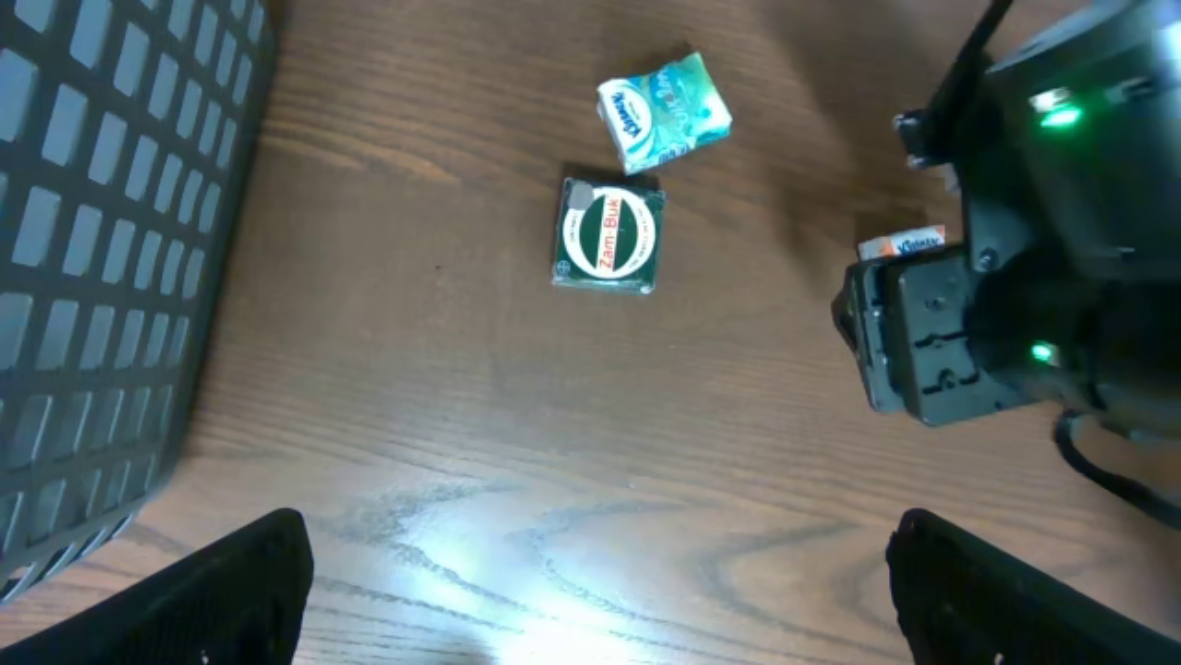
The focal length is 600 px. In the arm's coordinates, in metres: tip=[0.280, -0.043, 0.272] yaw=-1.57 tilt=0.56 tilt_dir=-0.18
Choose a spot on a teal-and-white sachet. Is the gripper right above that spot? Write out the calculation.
Teal-and-white sachet: pixel (667, 111)
Going straight down, the gripper lands at: (541, 430)
Gap right in the image ≈ 0.069 m
Gap up in the image ≈ 0.191 m
Image right, in the arm's axes = (cos(yaw), sin(yaw)) = (cos(-1.57), sin(-1.57)) = (0.001, -1.000)
Image up, in the arm's axes = (-sin(yaw), cos(yaw)) = (1.000, 0.001)
Move = gap right × image right + gap up × image up = 0.069 × (0.001, -1.000) + 0.191 × (1.000, 0.001) = (0.191, -0.069) m
New position = tip + move = (0.280, -0.043) + (0.191, -0.069) = (0.471, -0.112) m
Length of the move = √(0.191² + (-0.069)²) = 0.203 m
Lined up (within 0.02 m)? 0.203 ≥ 0.02, so no
